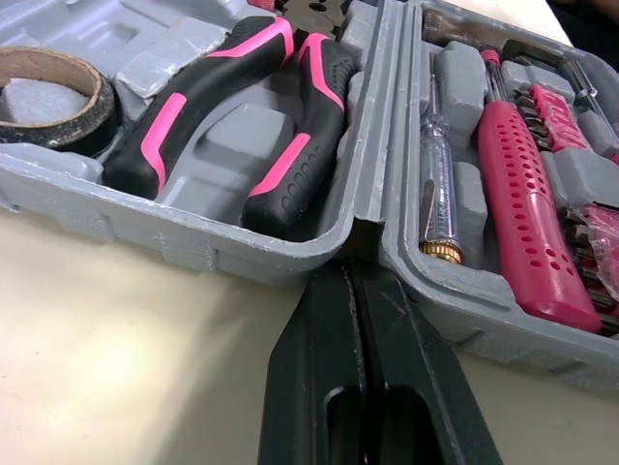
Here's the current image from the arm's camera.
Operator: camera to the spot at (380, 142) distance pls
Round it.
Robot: Approximately 4 inches.
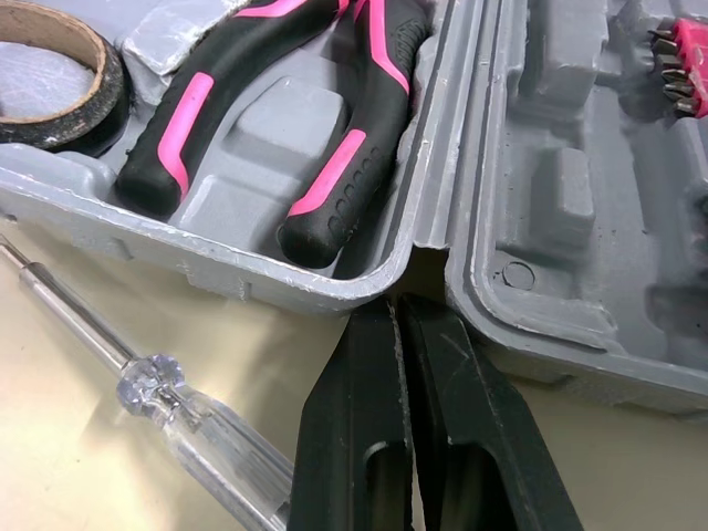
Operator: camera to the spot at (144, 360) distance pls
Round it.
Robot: Approximately 4 inches.
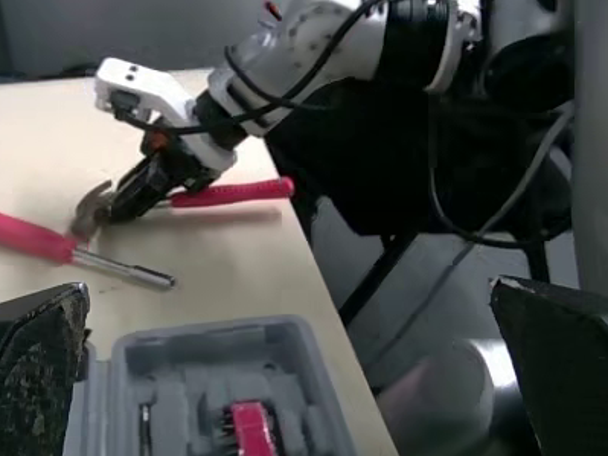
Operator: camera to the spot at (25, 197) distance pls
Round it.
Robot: Approximately 19 inches.
